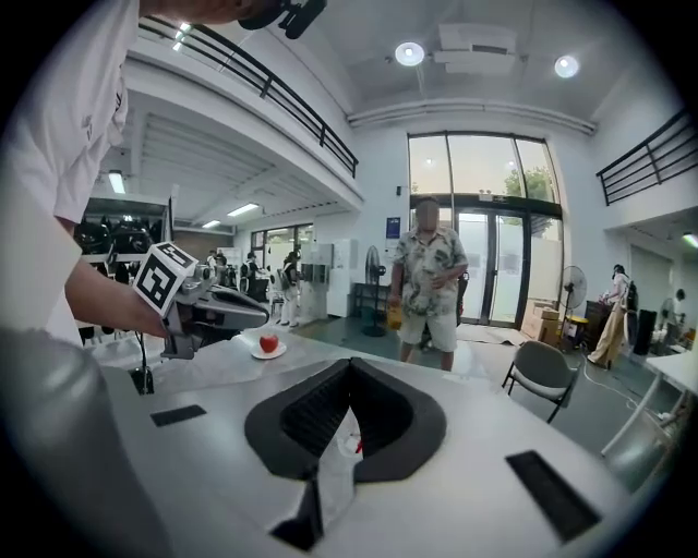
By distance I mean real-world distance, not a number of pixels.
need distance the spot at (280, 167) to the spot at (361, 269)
Approximately 2538 mm
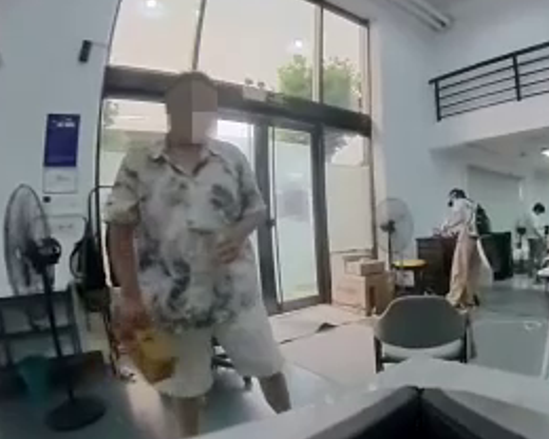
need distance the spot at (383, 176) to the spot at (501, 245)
Approximately 2974 mm
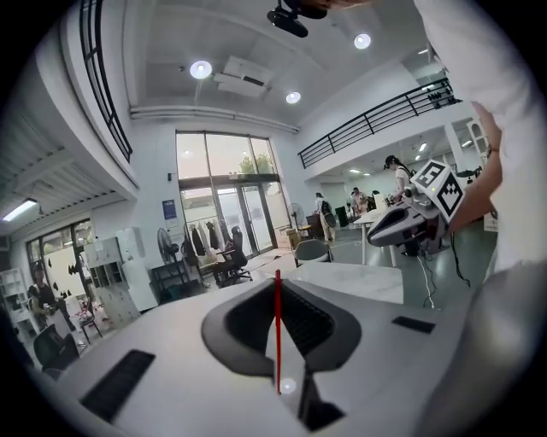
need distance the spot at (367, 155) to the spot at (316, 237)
Approximately 3420 mm
